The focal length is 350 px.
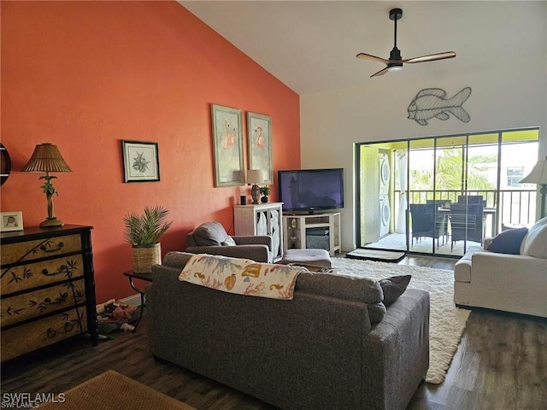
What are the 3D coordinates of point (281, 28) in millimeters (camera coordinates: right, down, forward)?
(105, -2283, 4582)

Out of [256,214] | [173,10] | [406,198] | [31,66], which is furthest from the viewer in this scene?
[406,198]

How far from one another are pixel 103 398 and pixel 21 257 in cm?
116

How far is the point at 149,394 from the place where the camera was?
2.05 m

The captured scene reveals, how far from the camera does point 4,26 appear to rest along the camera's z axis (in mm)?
2809

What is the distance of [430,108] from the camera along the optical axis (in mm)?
5363

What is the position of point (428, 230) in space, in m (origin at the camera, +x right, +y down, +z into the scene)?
(2.55, 0.41, 5.81)

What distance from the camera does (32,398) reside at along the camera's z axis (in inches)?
88.4

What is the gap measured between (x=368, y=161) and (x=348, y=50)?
213 cm

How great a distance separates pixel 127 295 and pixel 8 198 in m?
1.50

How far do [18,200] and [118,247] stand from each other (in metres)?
1.03

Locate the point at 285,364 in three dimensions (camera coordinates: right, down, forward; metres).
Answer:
(0.06, 0.87, 1.93)

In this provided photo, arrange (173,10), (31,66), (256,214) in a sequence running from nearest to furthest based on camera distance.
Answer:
(31,66)
(173,10)
(256,214)

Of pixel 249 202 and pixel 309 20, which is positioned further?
pixel 249 202

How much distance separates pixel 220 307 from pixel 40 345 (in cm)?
152

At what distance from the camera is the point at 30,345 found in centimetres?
254

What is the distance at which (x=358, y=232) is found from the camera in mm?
6469

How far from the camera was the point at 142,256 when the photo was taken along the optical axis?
318cm

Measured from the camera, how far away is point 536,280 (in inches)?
125

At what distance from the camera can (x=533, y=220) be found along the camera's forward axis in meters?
4.85

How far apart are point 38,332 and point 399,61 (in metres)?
4.14

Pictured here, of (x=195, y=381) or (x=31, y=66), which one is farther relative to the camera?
(x=31, y=66)

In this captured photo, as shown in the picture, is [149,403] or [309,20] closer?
[149,403]
